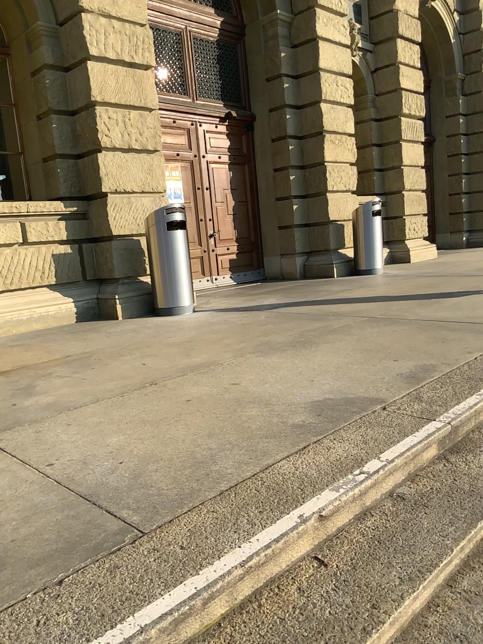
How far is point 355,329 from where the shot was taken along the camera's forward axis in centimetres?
446

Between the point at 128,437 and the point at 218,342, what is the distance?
184cm

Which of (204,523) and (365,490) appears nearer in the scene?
(204,523)

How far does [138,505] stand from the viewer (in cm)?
181

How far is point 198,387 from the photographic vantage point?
3.10m

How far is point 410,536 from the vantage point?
1.75 meters

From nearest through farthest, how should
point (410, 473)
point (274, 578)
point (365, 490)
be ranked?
point (274, 578), point (365, 490), point (410, 473)

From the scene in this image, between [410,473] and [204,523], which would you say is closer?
[204,523]

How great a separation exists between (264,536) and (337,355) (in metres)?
2.21

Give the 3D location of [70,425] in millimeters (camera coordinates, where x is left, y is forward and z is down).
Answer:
(838, 2637, 544)

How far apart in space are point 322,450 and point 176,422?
78 cm

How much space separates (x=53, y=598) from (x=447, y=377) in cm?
226

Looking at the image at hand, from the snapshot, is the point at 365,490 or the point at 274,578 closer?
the point at 274,578

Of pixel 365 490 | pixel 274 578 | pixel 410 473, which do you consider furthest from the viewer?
pixel 410 473

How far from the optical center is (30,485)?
6.67 ft

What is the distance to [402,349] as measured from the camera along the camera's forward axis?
3656 mm

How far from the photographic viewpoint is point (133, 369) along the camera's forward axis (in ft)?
11.7

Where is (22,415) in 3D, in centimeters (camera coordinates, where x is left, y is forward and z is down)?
(115, 282, 53)

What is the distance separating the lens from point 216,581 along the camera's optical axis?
142cm

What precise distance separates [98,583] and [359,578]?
74cm

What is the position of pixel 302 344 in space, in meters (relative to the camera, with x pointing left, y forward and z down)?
(-0.46, 4.01, 0.22)

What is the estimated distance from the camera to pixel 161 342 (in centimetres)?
432

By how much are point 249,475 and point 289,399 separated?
0.87 metres
